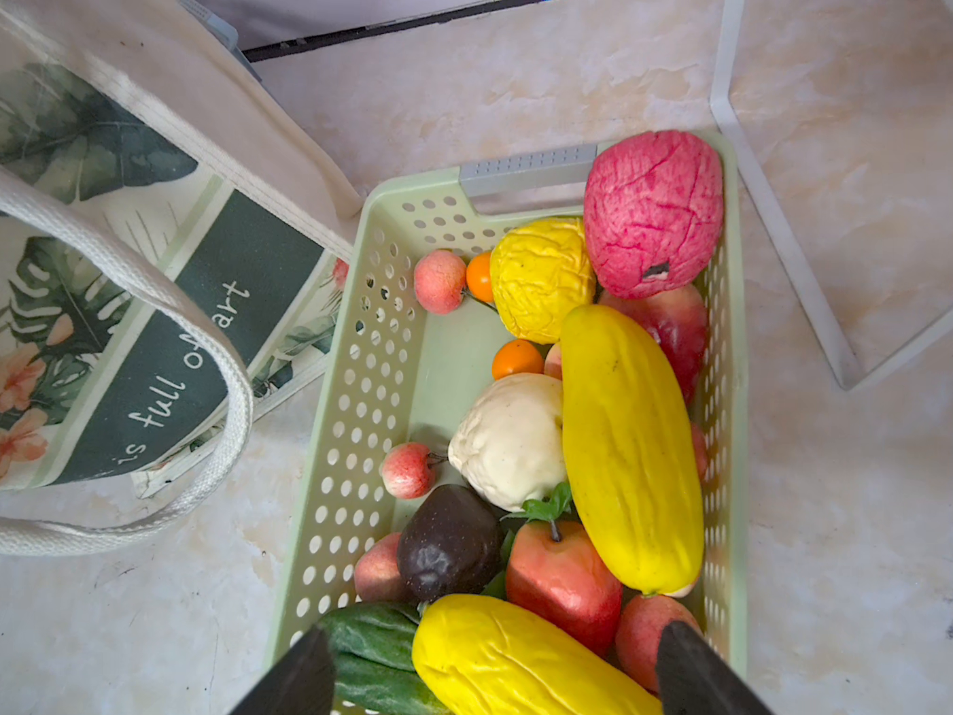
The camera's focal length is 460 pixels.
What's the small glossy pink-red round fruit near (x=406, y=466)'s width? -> 31 millimetres
